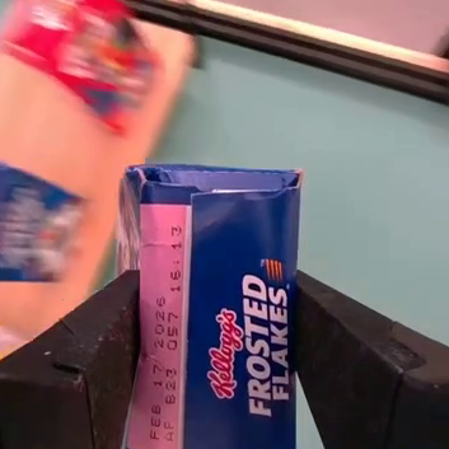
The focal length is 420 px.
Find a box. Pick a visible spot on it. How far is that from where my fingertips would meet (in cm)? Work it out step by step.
Where the fingertips would meet: at (223, 291), depth ≈ 10.9 cm
Box: at (209, 216), depth ≈ 9.0 cm
Forward = object depth - fingertip depth = 9.0 - 10.9 = -1.9 cm
Right of the fingertips ≈ -0.5 cm
Down from the fingertips ≈ -1.9 cm
Total distance = sqrt(forward^2 + right^2 + down^2) = sqrt((-1.9)^2 + (-0.5)^2 + (-1.9)^2) = 2.7 cm
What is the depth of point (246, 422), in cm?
8.9
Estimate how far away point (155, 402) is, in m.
0.089
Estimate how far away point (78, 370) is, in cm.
6.0
